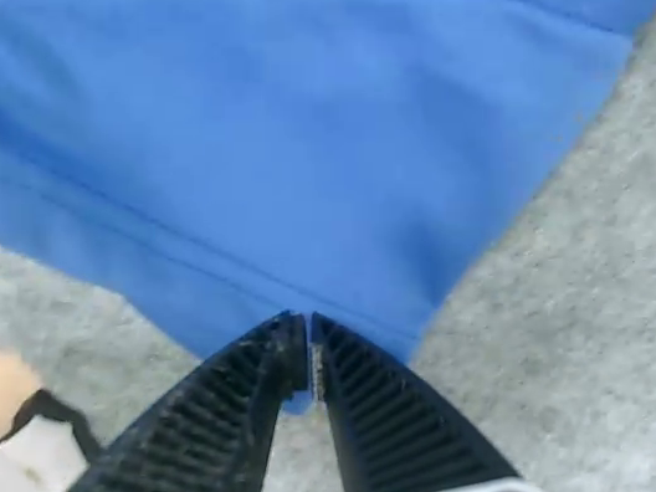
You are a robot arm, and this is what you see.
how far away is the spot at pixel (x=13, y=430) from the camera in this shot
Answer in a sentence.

From the viewpoint of this photo, the spot at pixel (x=13, y=430) is 149mm away.

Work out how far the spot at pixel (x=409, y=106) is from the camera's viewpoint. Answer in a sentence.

The camera sees the spot at pixel (x=409, y=106) at a depth of 124mm.

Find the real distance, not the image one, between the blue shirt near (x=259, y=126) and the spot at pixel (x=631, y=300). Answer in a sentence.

The straight-line distance between the blue shirt near (x=259, y=126) and the spot at pixel (x=631, y=300) is 107mm.

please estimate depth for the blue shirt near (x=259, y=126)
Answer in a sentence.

Seen from the camera, the blue shirt near (x=259, y=126) lies at a depth of 127mm.

